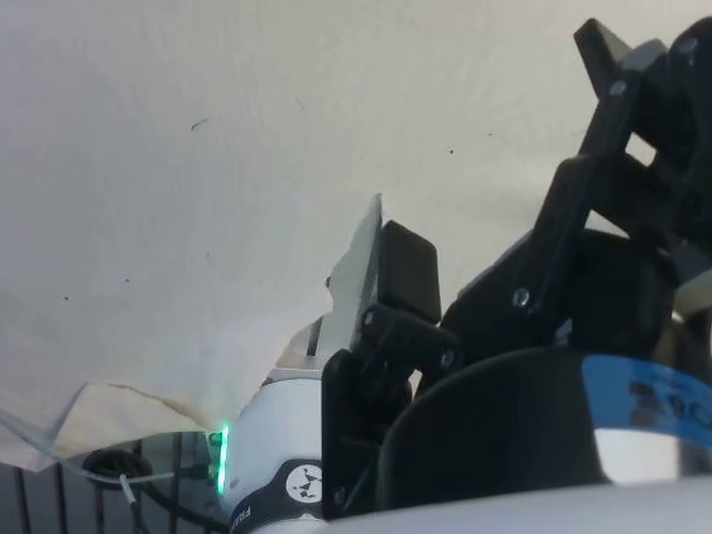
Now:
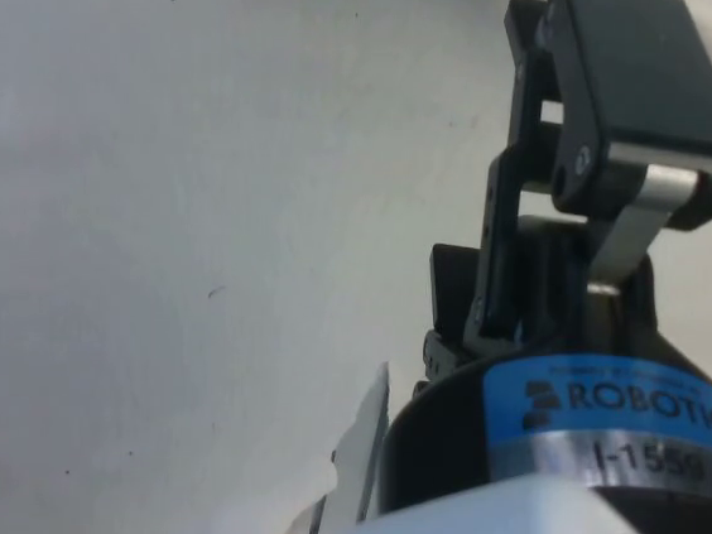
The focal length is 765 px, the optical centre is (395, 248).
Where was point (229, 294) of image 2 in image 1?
[213, 125]
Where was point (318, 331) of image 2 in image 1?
[308, 162]
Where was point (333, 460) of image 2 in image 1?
[328, 285]
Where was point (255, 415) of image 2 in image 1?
[249, 245]
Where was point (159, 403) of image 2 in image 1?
[151, 233]
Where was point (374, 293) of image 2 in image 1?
[365, 123]
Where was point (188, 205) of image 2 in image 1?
[161, 29]
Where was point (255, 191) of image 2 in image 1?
[233, 13]
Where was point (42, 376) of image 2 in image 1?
[29, 208]
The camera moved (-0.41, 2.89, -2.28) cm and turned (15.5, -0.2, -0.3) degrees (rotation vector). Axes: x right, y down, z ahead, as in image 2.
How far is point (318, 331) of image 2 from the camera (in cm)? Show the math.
In image 1: (308, 162)
Lens distortion: small
With the camera's turn undone = (308, 162) rotated by (-15.5, 0.2, 0.3) degrees = (310, 370)
Parallax in y = 370 - 331 = 39 px
Pixels from centre = 370 - 248 = 122 px
Depth = (focal length * move down - pixels from centre * move ahead) / parallax = (765 * 2.89 - 122 * (-2.28)) / 39 = (2210.85 - (-278.16)) / 39 = 2489.01 / 39 = 63.8 cm
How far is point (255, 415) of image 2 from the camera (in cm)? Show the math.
In image 1: (249, 245)
Lens distortion: small
With the camera's turn undone = (249, 245) rotated by (-15.5, 0.2, 0.3) degrees = (246, 456)
Parallax in y = 456 - 415 = 41 px
Pixels from centre = 456 - 248 = 208 px
Depth = (focal length * move down - pixels from centre * move ahead) / parallax = (765 * 2.89 - 208 * (-2.28)) / 41 = (2210.85 - (-474.24)) / 41 = 2685.09 / 41 = 65.5 cm
